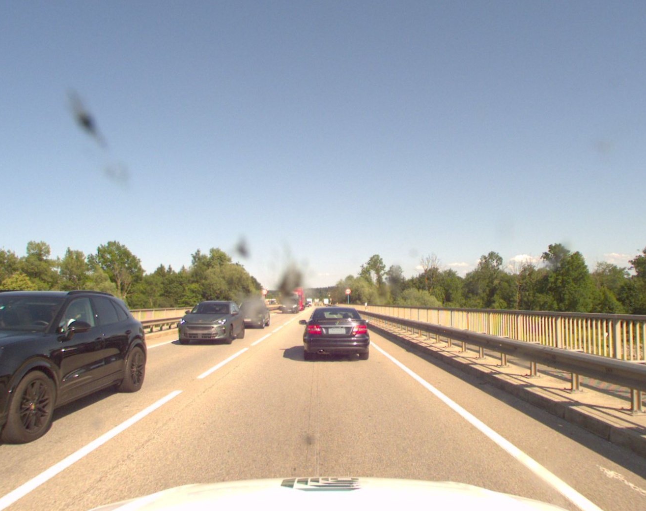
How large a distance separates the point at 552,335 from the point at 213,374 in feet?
23.7

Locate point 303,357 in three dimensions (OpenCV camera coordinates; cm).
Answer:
(-59, 289, 1340)

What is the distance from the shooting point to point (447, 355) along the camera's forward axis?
1206cm

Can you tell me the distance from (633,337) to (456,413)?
126 inches

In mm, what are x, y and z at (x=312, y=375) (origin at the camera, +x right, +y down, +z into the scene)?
(-253, 2522, 9880)

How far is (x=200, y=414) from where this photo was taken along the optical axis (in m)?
6.36

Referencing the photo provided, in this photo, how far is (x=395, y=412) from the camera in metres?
6.52

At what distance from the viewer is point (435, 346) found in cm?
1441

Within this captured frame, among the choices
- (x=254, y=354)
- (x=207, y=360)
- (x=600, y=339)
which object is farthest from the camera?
(x=254, y=354)

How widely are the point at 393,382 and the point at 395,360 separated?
3.71 meters

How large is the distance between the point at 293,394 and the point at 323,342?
3265mm

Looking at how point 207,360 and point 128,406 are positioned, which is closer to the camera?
point 128,406

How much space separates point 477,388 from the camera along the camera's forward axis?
8332 millimetres

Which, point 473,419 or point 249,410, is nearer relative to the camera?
point 473,419

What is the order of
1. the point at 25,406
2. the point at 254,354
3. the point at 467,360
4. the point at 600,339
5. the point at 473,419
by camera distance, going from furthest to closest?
the point at 254,354, the point at 467,360, the point at 600,339, the point at 473,419, the point at 25,406

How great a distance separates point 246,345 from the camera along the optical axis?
1725cm

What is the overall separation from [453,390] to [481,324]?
650cm

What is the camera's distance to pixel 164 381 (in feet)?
30.2

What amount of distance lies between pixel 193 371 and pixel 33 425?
5519 millimetres

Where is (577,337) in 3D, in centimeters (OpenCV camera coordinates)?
(479, 155, 900)

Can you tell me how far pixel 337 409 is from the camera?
22.2 ft

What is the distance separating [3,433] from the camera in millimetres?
4832

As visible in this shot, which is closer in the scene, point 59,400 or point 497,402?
point 59,400
